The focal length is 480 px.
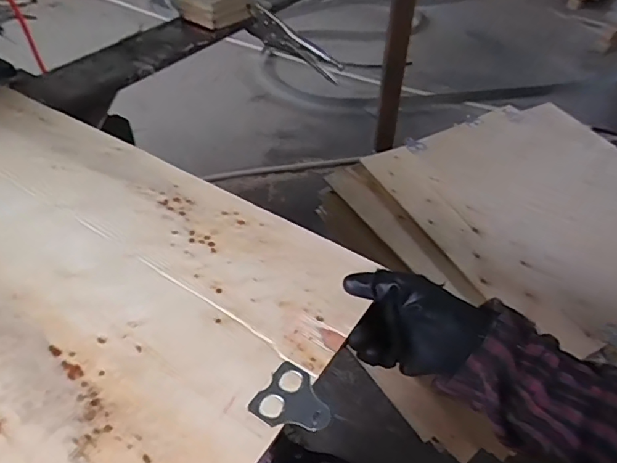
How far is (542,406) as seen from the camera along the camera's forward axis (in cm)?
37.3

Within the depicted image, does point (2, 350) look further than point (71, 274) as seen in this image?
No

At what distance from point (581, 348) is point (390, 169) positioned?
53.7 cm

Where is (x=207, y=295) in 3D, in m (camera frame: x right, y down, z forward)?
(-0.088, 0.055, 0.416)

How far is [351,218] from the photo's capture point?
3.439 feet

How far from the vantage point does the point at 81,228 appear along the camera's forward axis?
474mm

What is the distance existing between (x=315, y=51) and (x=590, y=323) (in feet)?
2.267

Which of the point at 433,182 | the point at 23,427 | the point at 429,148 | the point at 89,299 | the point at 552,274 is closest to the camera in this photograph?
the point at 23,427

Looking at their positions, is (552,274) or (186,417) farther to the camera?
(552,274)

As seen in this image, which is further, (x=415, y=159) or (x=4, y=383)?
(x=415, y=159)

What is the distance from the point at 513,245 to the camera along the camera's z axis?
969mm

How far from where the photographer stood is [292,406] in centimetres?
34.7

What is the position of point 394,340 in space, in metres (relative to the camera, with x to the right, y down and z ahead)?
(0.076, 0.096, 0.418)

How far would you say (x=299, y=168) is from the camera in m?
2.134

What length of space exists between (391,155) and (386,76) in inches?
34.45

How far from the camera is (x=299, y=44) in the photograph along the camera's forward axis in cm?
86.6

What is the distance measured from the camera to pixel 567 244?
954 mm

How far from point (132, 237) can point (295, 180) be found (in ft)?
5.325

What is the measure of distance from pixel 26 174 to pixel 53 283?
185mm

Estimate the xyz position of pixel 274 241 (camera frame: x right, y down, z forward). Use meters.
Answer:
(-0.033, 0.010, 0.465)

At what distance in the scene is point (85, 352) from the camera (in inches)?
14.72

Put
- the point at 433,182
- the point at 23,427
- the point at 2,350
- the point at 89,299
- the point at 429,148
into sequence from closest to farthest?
the point at 23,427
the point at 2,350
the point at 89,299
the point at 433,182
the point at 429,148

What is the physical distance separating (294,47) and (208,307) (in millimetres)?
624
